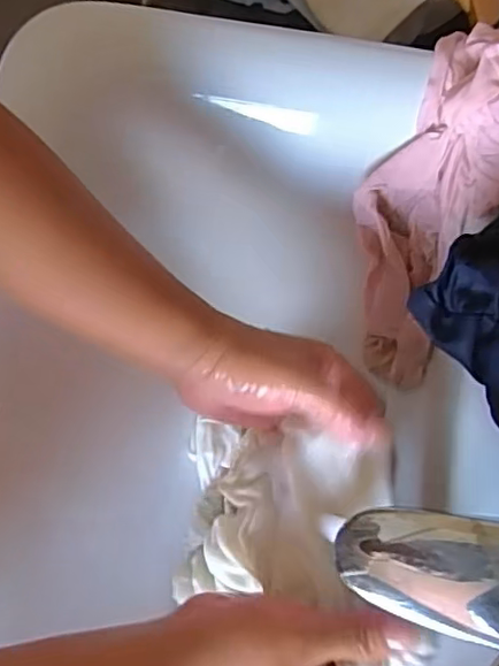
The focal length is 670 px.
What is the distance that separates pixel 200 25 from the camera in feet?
1.301

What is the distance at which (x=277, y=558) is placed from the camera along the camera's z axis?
1.168 feet

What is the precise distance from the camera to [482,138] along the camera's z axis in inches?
13.75

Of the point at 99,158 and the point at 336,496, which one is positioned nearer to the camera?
the point at 336,496

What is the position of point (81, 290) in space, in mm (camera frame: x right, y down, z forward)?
(-83, -21, 330)

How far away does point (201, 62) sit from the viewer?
0.404 meters

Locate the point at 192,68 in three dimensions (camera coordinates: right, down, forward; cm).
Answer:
(-3.6, -16.6, 40.6)

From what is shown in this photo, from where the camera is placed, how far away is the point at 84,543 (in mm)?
435

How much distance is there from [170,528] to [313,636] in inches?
6.25

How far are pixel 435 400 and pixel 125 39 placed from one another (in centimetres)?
31.4

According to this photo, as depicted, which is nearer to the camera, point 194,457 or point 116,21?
point 116,21

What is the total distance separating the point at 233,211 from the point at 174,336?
0.413 feet

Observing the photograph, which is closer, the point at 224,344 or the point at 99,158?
the point at 224,344

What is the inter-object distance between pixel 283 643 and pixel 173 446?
0.178 m

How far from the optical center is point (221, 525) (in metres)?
0.413

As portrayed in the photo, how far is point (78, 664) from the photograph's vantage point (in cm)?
30.8

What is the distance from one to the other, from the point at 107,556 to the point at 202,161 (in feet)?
0.845

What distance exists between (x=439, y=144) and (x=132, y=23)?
0.201 metres

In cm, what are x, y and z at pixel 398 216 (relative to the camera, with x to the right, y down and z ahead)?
(9.6, -7.5, 41.9)

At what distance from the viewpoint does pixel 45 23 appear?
39.9cm

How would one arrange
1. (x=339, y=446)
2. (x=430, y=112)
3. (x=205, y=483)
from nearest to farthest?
(x=339, y=446) < (x=430, y=112) < (x=205, y=483)

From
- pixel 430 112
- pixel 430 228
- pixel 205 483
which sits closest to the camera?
pixel 430 112

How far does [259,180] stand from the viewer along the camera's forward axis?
0.427 m
